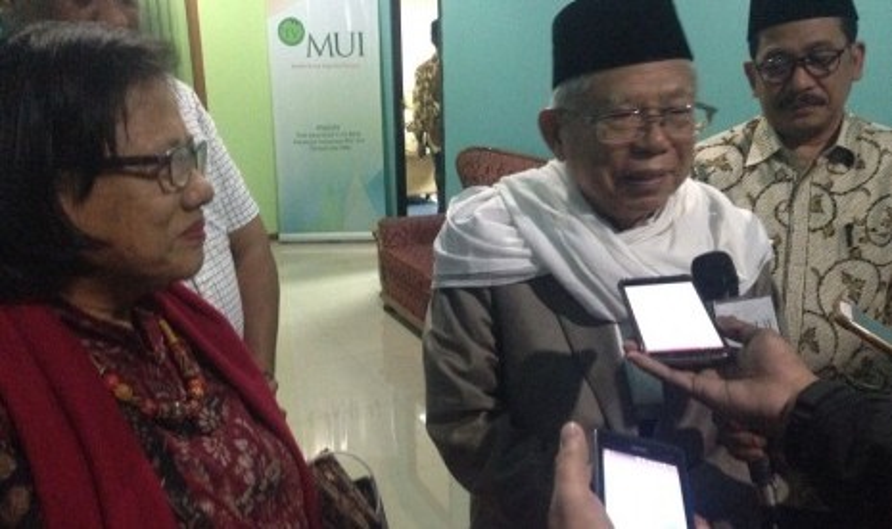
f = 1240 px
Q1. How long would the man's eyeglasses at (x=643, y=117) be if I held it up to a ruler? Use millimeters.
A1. around 154 mm

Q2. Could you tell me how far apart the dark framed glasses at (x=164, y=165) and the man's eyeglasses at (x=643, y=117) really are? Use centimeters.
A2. around 47.9 cm

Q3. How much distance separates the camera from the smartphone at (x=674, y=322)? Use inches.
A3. around 45.3 in

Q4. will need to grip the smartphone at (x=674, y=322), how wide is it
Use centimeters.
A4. around 7.2 cm

